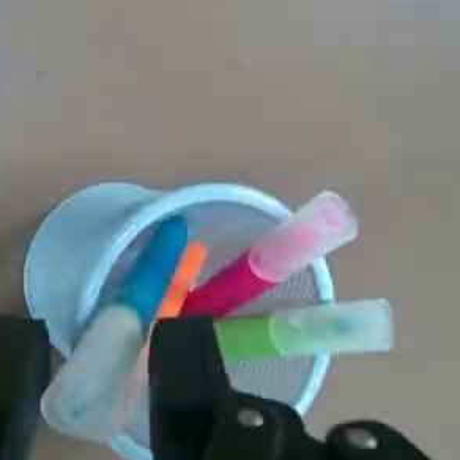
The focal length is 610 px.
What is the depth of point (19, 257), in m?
0.258
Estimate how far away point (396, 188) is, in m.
0.333
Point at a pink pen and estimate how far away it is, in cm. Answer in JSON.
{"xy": [323, 224], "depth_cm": 18.5}
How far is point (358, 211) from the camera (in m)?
0.324
